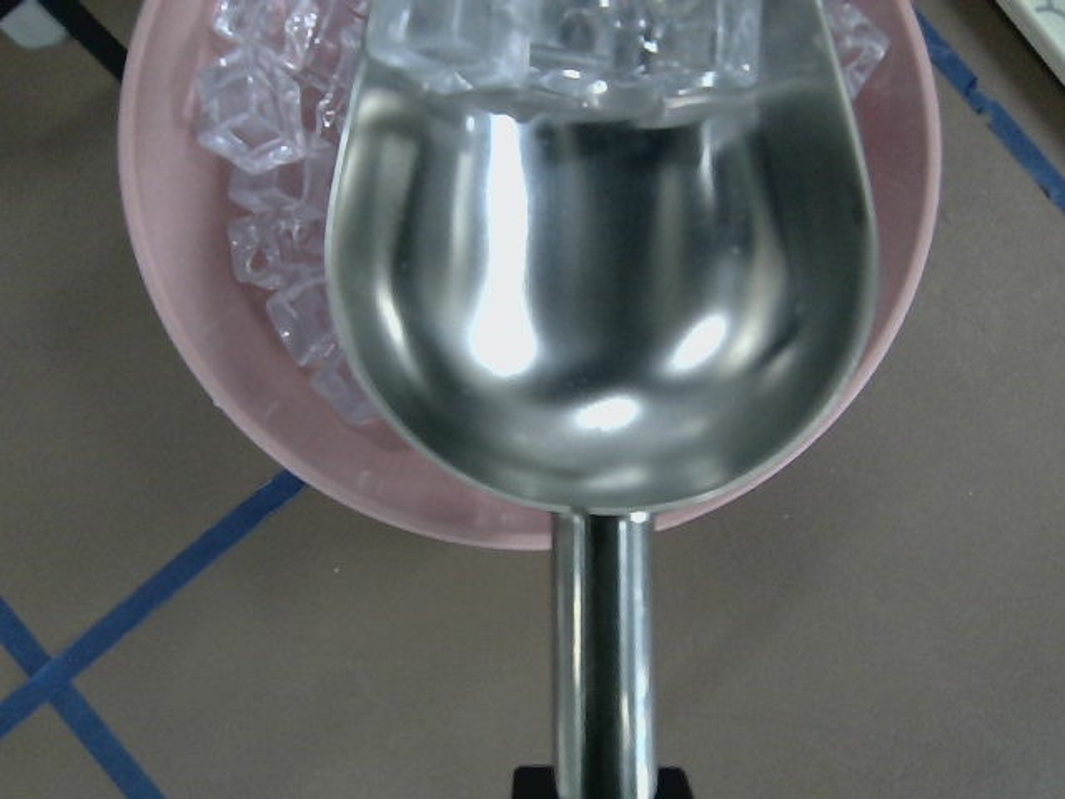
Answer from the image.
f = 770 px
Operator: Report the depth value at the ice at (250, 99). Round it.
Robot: Approximately 21 centimeters
